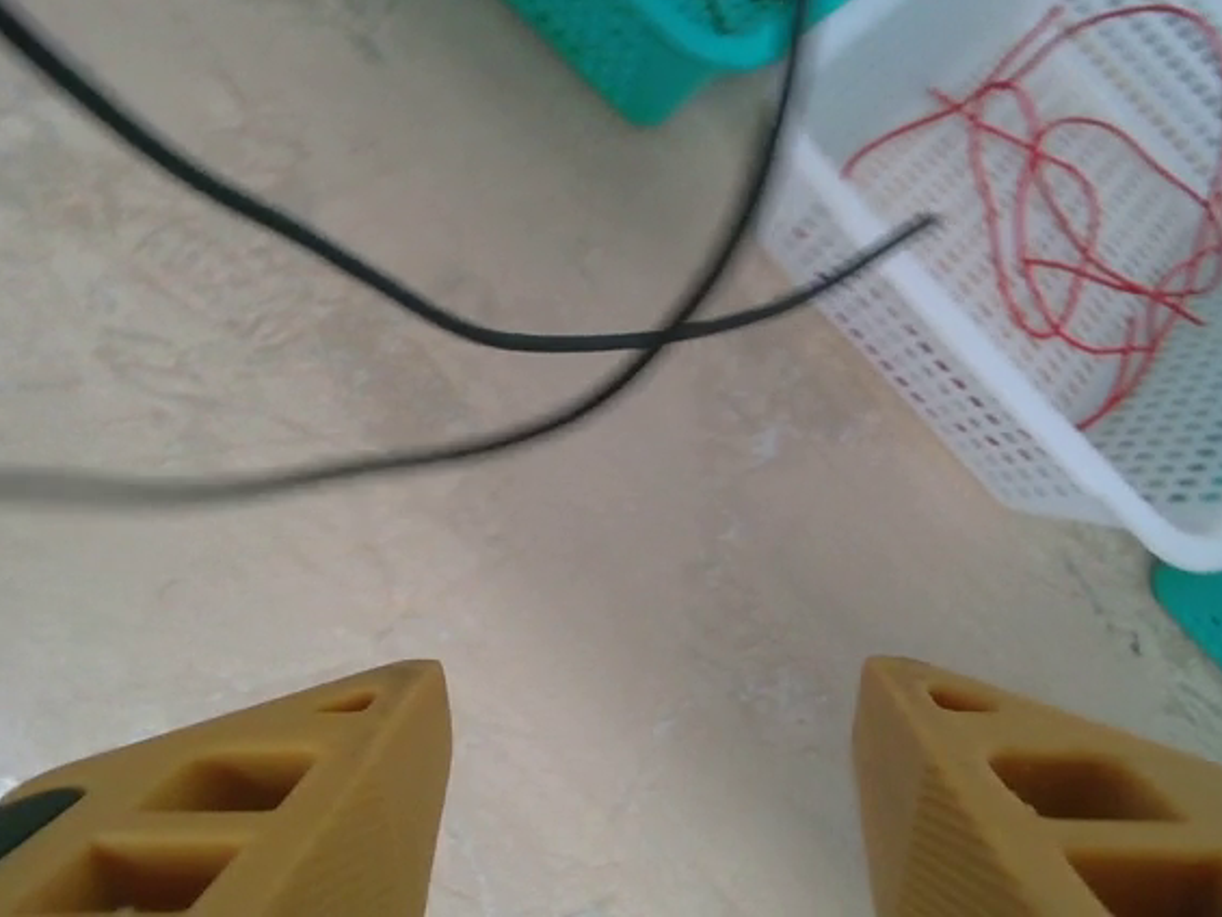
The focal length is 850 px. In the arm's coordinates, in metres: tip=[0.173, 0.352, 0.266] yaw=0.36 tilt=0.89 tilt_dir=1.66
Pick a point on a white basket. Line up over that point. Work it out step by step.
White basket: at (1194, 463)
Spot straight below the gripper: (449, 721)
Offset right in the picture ≈ 0.304 m
Offset up in the picture ≈ 0.107 m
Picture right, in the arm's axes = (cos(yaw), sin(yaw)) = (cos(0.36), sin(0.36)) = (0.936, 0.352)
Picture up, in the arm's axes = (-sin(yaw), cos(yaw)) = (-0.352, 0.936)
Move = offset right × picture right + offset up × picture up = 0.304 × (0.936, 0.352) + 0.107 × (-0.352, 0.936) = (0.247, 0.207) m
Goal = tip + move = (0.173, 0.352) + (0.247, 0.207) = (0.420, 0.559) m
Distance to move = √(0.247² + 0.207²) = 0.322 m
Lined up already (within 0.02 m)? 0.322 ≥ 0.02, so no
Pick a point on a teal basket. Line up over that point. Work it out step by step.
Teal basket: at (645, 24)
Spot straight below the gripper: (449, 721)
Offset right in the picture ≈ 0.041 m
Offset up in the picture ≈ 0.244 m
Picture right, in the arm's axes = (cos(yaw), sin(yaw)) = (cos(0.36), sin(0.36)) = (0.936, 0.352)
Picture up, in the arm's axes = (-sin(yaw), cos(yaw)) = (-0.352, 0.936)
Move = offset right × picture right + offset up × picture up = 0.041 × (0.936, 0.352) + 0.244 × (-0.352, 0.936) = (-0.048, 0.243) m
Goal = tip + move = (0.173, 0.352) + (-0.048, 0.243) = (0.125, 0.595) m
Distance to move = √((-0.048)² + 0.243²) = 0.248 m
Lined up already (within 0.02 m)? 0.248 ≥ 0.02, so no
